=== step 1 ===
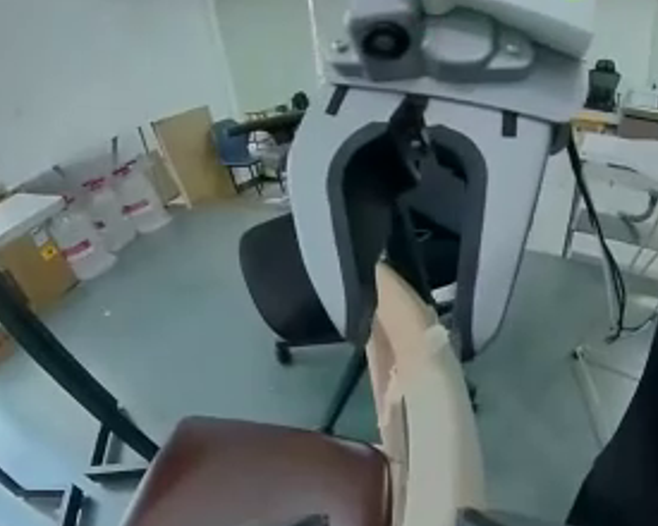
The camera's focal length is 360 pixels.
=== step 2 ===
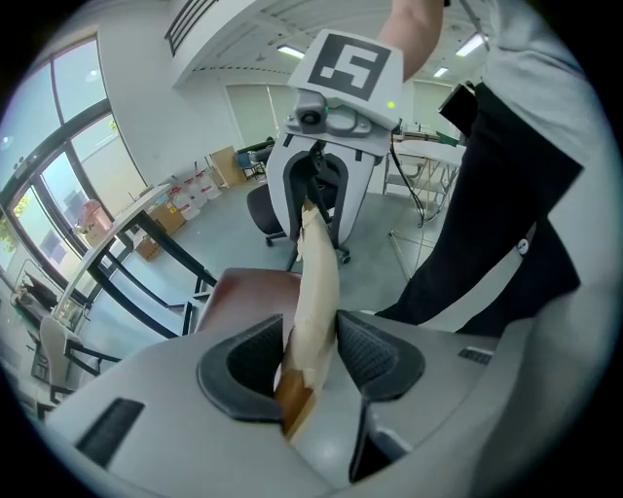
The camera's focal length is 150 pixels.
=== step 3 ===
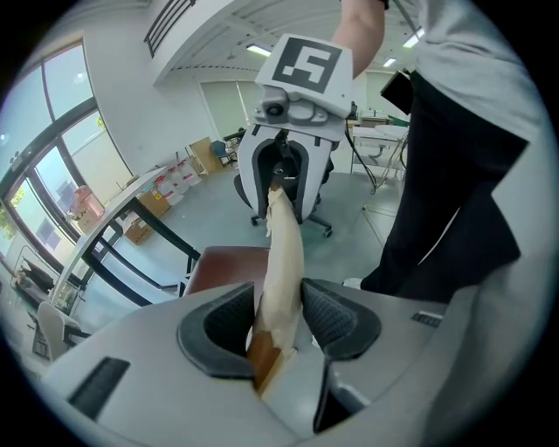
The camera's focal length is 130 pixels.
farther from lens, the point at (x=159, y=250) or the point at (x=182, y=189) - the point at (x=182, y=189)
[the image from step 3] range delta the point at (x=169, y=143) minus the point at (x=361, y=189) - 90.9 cm
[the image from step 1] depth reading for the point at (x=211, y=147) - 356.8 cm
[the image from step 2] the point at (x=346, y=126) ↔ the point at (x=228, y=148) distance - 381.3 cm
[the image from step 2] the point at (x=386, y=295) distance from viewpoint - 72.4 cm
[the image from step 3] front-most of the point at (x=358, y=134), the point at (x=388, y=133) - the point at (x=388, y=133)
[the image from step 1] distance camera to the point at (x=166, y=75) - 316.7 cm
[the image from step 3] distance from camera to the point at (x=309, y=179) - 12.7 cm
